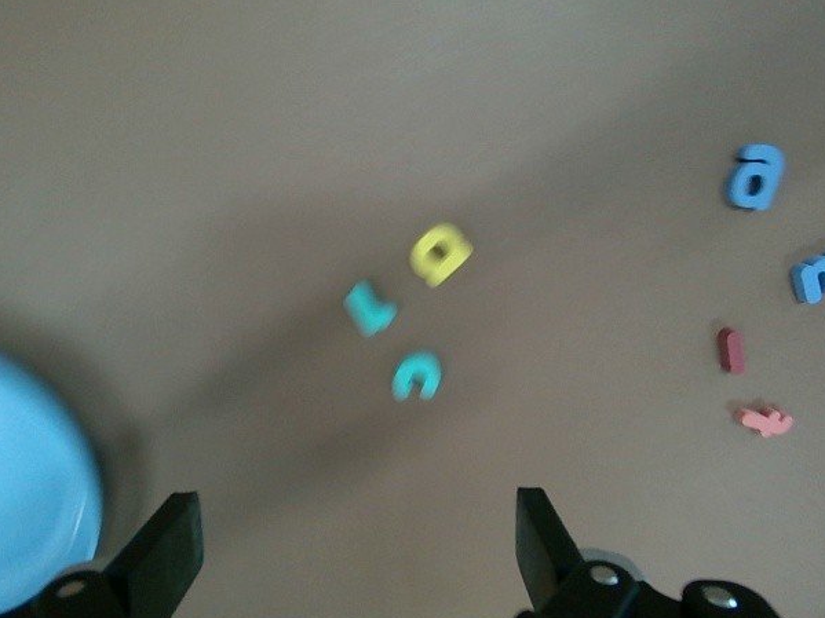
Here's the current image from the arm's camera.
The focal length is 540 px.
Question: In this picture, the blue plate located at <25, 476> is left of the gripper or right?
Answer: Left

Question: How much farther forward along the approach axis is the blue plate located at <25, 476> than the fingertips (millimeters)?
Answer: Approximately 123 millimeters

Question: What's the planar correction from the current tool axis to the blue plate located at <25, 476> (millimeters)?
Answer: 194 millimeters to the left, 46 millimeters down

